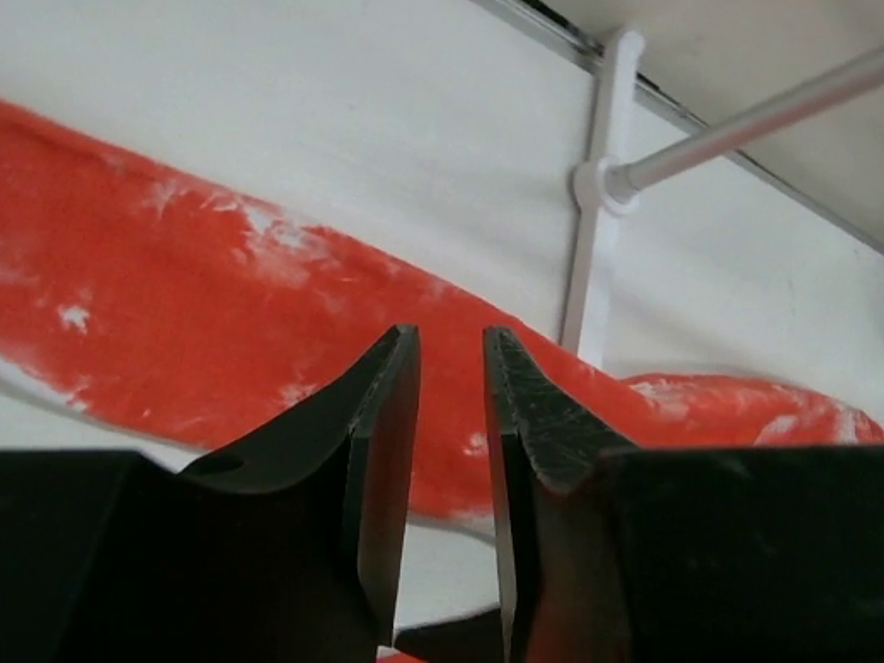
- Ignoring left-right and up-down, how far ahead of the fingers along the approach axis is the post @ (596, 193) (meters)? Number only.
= 0.322
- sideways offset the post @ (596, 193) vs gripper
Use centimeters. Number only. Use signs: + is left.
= -11.2
